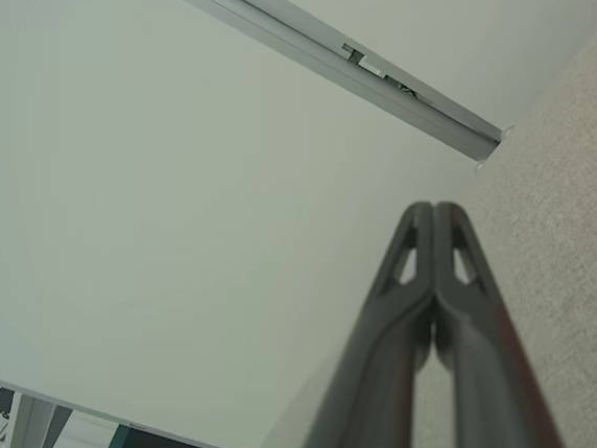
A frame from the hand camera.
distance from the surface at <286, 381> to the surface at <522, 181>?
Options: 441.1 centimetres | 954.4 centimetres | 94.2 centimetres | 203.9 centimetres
94.2 centimetres

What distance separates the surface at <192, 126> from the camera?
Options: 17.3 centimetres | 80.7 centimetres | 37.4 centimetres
80.7 centimetres

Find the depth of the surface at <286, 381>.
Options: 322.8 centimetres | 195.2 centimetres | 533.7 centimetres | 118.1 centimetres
118.1 centimetres

